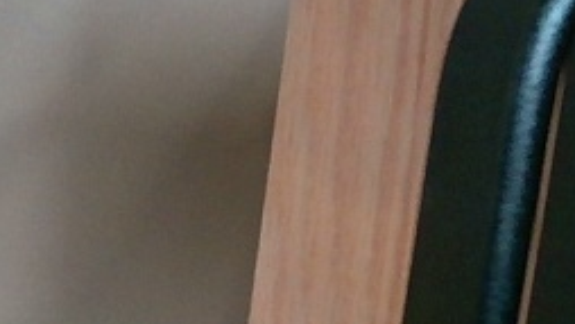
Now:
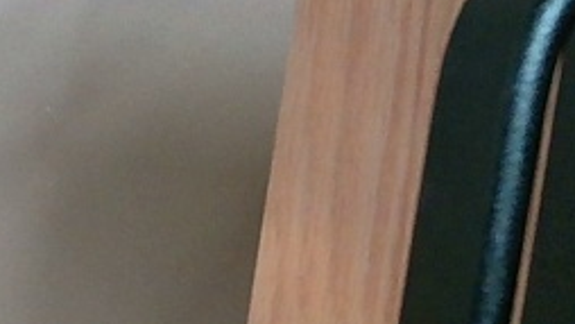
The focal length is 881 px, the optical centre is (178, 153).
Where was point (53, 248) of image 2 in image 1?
out of view
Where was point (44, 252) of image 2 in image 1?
out of view
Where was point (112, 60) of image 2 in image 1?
out of view
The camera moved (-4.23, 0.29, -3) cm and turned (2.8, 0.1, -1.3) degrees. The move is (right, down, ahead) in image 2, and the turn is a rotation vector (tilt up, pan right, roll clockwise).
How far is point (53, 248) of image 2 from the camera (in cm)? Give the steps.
Same point in image 1: out of view, so can't triangulate
Estimated depth ≈ 36.4 cm
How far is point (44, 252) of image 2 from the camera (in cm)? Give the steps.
Same point in image 1: out of view, so can't triangulate
Estimated depth ≈ 36.2 cm
